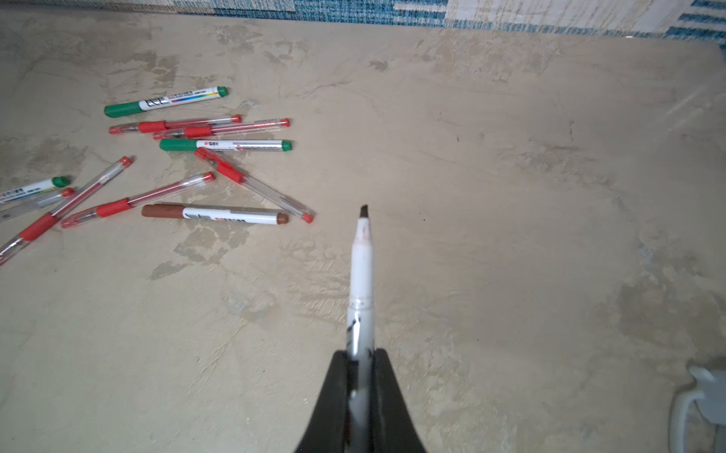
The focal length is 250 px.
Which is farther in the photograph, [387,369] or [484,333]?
[484,333]

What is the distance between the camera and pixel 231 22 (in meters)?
0.36

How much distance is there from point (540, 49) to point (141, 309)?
0.49 metres

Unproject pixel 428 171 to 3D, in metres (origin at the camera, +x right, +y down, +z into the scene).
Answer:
(0.068, -0.047, 0.251)

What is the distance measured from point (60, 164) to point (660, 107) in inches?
25.49

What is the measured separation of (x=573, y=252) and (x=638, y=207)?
7.6 centimetres

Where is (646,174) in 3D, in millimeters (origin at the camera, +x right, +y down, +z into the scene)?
(266, -42, 236)

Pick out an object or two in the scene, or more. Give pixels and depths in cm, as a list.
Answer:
- uncapped white-barrelled pen (361,275): 9.0 cm
- brown-capped marker (219,213): 24.0 cm

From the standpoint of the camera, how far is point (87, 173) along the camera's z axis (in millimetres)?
280

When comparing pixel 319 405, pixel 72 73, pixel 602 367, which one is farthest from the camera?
pixel 72 73

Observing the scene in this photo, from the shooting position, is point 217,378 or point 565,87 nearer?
point 217,378

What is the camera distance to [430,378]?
0.624ft

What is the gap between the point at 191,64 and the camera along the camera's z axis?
1.086 feet

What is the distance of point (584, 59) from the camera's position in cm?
29.0

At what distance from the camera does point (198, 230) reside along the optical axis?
246 mm

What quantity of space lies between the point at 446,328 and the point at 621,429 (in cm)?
12.5

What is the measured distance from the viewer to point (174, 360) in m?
0.21

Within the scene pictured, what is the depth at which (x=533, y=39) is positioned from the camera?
30.6cm
